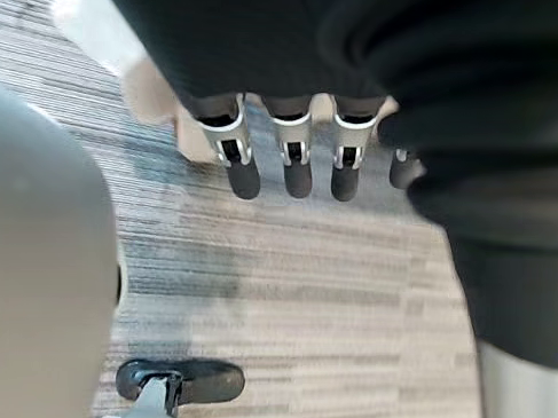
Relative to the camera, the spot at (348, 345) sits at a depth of 24.1 inches.
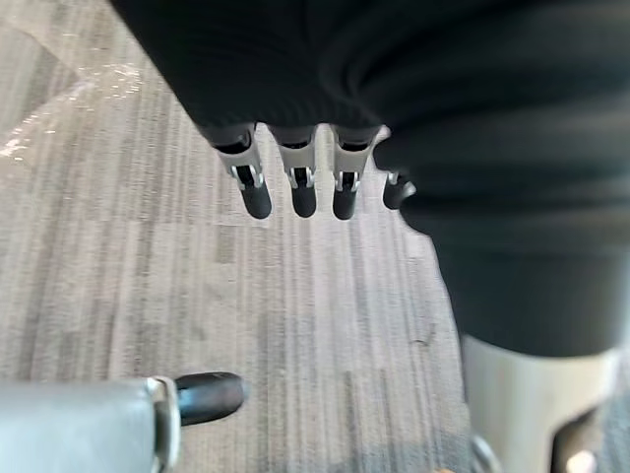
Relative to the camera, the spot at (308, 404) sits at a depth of 18.3 inches.
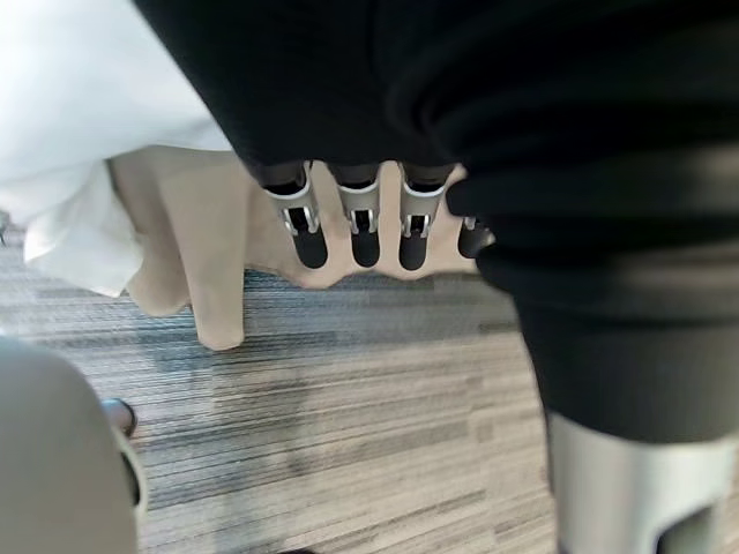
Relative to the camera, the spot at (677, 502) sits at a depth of 2.1 inches.
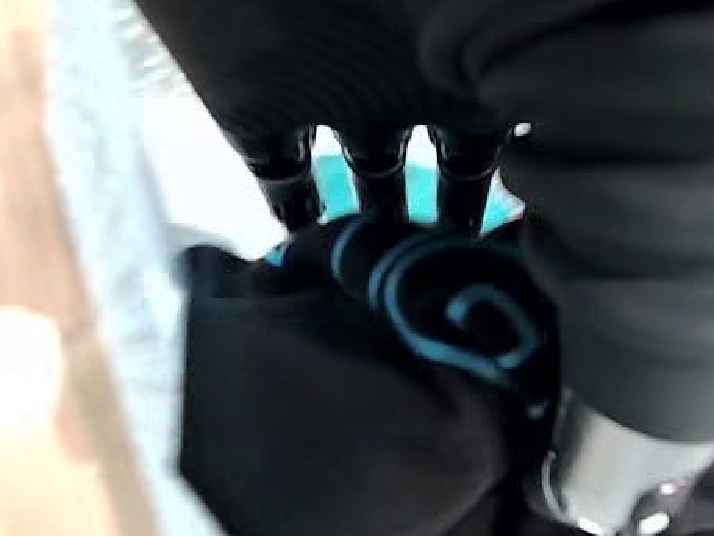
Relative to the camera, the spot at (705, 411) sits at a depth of 2.6 inches.
